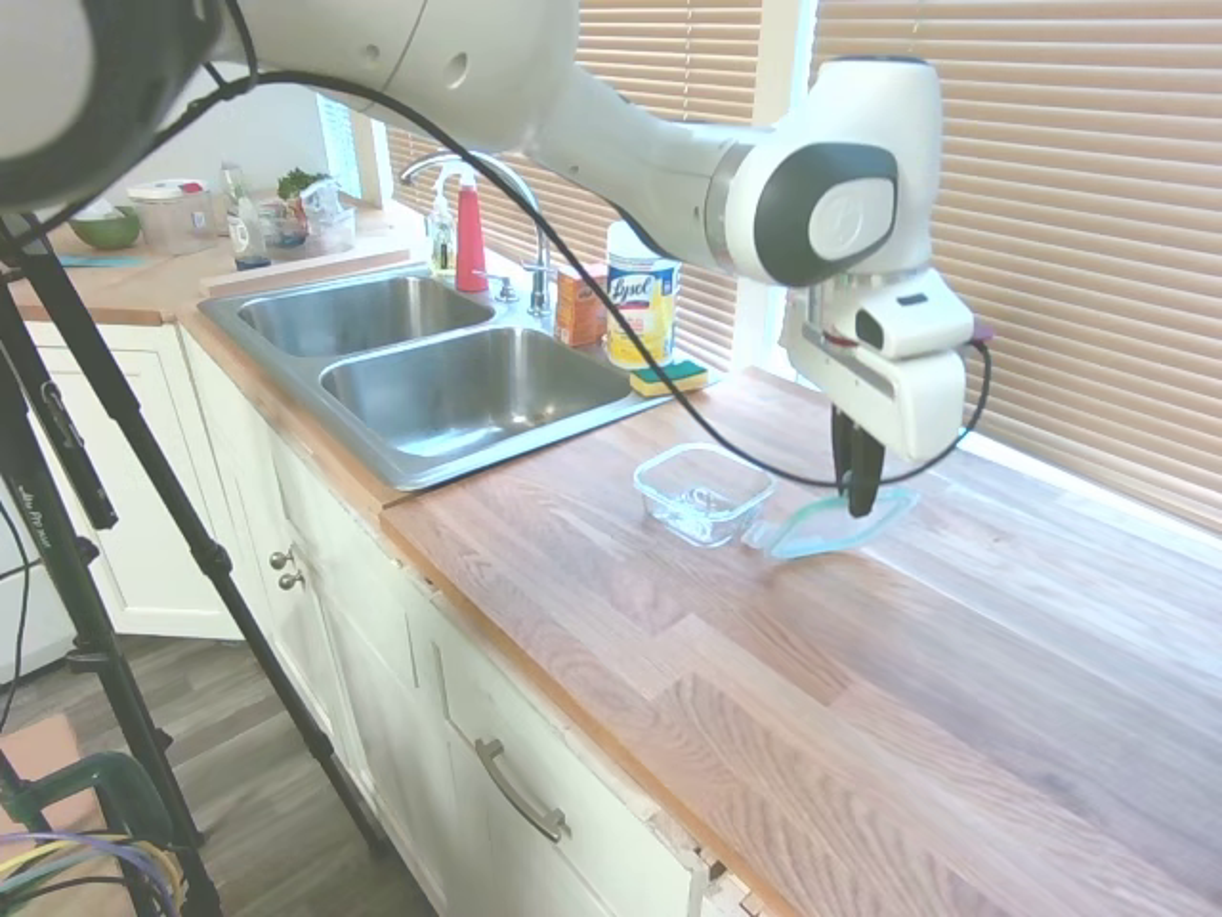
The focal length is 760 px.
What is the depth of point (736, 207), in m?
0.448
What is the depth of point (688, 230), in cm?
49.4
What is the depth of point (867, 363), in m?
0.553
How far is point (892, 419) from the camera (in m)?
0.532
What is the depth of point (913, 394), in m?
0.494
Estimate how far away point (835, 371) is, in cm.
60.0
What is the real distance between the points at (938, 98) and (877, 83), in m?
0.046
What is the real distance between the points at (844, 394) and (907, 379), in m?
0.100
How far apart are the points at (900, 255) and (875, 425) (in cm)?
12.3
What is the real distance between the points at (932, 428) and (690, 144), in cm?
24.8
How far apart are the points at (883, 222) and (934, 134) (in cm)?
7.1
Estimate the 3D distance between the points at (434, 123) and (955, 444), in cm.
38.8
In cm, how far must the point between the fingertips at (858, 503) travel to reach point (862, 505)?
1.0
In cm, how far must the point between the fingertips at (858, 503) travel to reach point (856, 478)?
4.1
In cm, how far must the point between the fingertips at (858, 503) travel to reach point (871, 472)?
4.3
